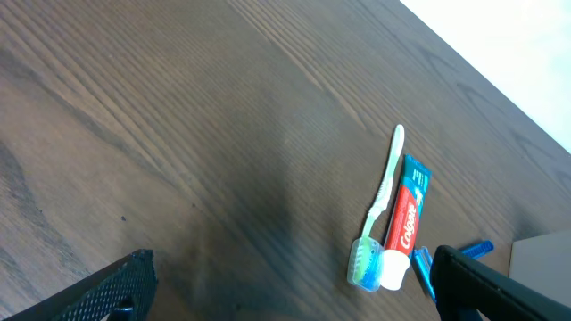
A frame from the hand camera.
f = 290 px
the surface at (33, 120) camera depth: 0.175 m.
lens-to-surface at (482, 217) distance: 0.320 m.
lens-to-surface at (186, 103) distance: 0.227 m.
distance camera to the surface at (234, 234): 0.194 m.
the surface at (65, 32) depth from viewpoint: 0.212 m.
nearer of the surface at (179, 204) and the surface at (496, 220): The surface at (179, 204).
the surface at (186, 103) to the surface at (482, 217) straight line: 0.328 m.
